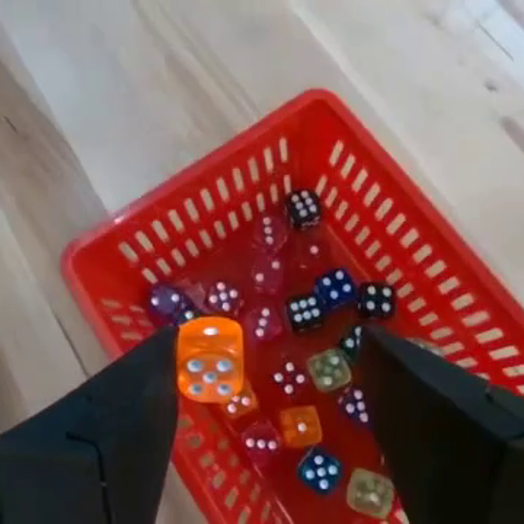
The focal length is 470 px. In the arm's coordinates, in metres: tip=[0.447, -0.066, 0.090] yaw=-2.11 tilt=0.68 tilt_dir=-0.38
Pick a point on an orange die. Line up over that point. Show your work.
Orange die: at (302, 430)
Where the gripper would land: (285, 371)
Gap right in the image ≈ 0.007 m
Gap up in the image ≈ -0.023 m
Image right, in the arm's axes = (cos(yaw), sin(yaw)) = (cos(-2.11), sin(-2.11)) = (-0.513, -0.858)
Image up, in the arm's axes = (-sin(yaw), cos(yaw)) = (0.858, -0.513)
Move = gap right × image right + gap up × image up = 0.007 × (-0.513, -0.858) + (-0.023) × (0.858, -0.513) = (-0.023, 0.006) m
Goal = tip + move = (0.447, -0.066) + (-0.023, 0.006) = (0.424, -0.060) m
Length of the move = √((-0.023)² + 0.006²) = 0.024 m
Lined up before the move (within 0.02 m)? 0.024 ≥ 0.02, so no
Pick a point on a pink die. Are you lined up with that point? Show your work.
Pink die: at (224, 297)
Where the gripper would land: (285, 371)
Gap right in the image ≈ -0.024 m
Gap up in the image ≈ 0.030 m
Image right, in the arm's axes = (cos(yaw), sin(yaw)) = (cos(-2.11), sin(-2.11)) = (-0.513, -0.858)
Image up, in the arm's axes = (-sin(yaw), cos(yaw)) = (0.858, -0.513)
Move = gap right × image right + gap up × image up = -0.024 × (-0.513, -0.858) + 0.030 × (0.858, -0.513) = (0.038, 0.005) m
Goal = tip + move = (0.447, -0.066) + (0.038, 0.005) = (0.485, -0.061) m
Length of the move = √(0.038² + 0.005²) = 0.038 m
Lined up (within 0.02 m)? 0.038 ≥ 0.02, so no
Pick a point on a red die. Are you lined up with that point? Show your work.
Red die: at (270, 239)
Where the gripper would land: (285, 371)
Gap right in the image ≈ -0.005 m
Gap up in the image ≈ 0.055 m
Image right, in the arm's axes = (cos(yaw), sin(yaw)) = (cos(-2.11), sin(-2.11)) = (-0.513, -0.858)
Image up, in the arm's axes = (-sin(yaw), cos(yaw)) = (0.858, -0.513)
Move = gap right × image right + gap up × image up = -0.005 × (-0.513, -0.858) + 0.055 × (0.858, -0.513) = (0.050, -0.024) m
Goal = tip + move = (0.447, -0.066) + (0.050, -0.024) = (0.497, -0.090) m
Length of the move = √(0.050² + (-0.024)²) = 0.055 m
Lined up (within 0.02 m)? 0.055 ≥ 0.02, so no
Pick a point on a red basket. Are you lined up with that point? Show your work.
Red basket: at (312, 150)
Where the gripper would land: (285, 371)
Gap right in the image ≈ 0.014 m
Gap up in the image ≈ 0.082 m
Image right, in the arm's axes = (cos(yaw), sin(yaw)) = (cos(-2.11), sin(-2.11)) = (-0.513, -0.858)
Image up, in the arm's axes = (-sin(yaw), cos(yaw)) = (0.858, -0.513)
Move = gap right × image right + gap up × image up = 0.014 × (-0.513, -0.858) + 0.082 × (0.858, -0.513) = (0.063, -0.054) m
Goal = tip + move = (0.447, -0.066) + (0.063, -0.054) = (0.510, -0.120) m
Length of the move = √(0.063² + (-0.054)²) = 0.083 m
Lined up (within 0.02 m)? 0.083 ≥ 0.02, so no
